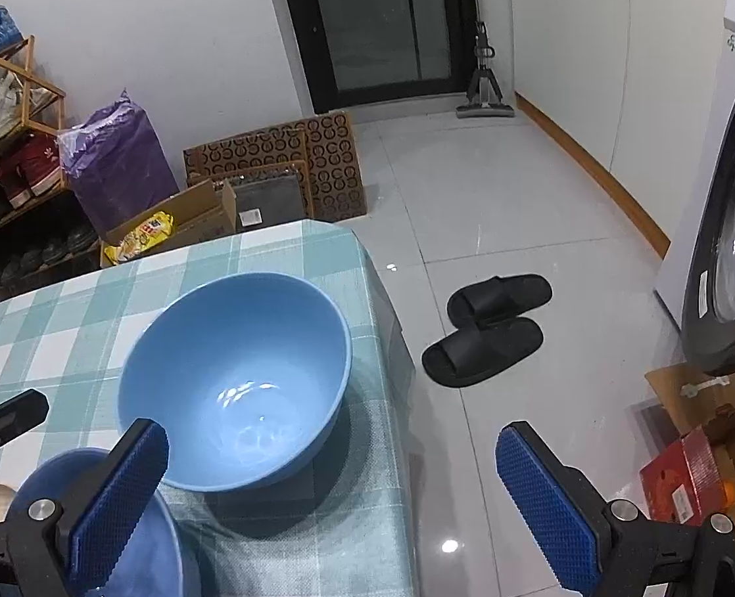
Operator: Say whether the surface at (235, 347) sits closer to the lens than the surface at (265, 211) does. Format: JSON
Robot: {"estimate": true}
Operator: What's the z-distance of the surface at (225, 427) from the camera in centimetres? Format: JSON
Robot: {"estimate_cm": 30.2}
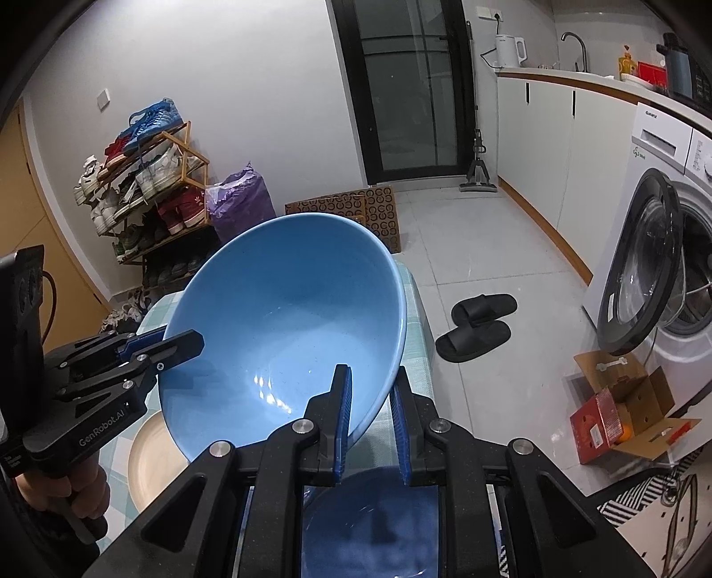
Operator: Say whether the surface at (336, 168) sits closer to the lens than the surface at (409, 288) does. Format: JSON
Robot: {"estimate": false}
Operator: What's the z-distance of the surface at (599, 245) from the camera in centimetres? Format: JSON
Robot: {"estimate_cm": 79.4}
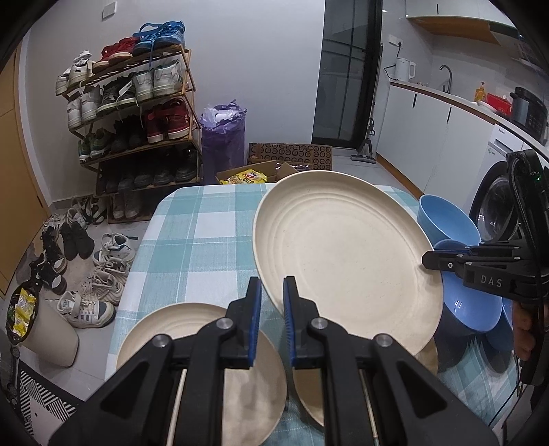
Operator: Say whether the surface at (331, 110) sits closer to the lens than the surface at (156, 191) does. Format: JSON
Robot: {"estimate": false}
Operator: What's the z-distance of the surface at (103, 184) from the camera in centimetres? Format: JSON
Robot: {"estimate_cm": 87.3}
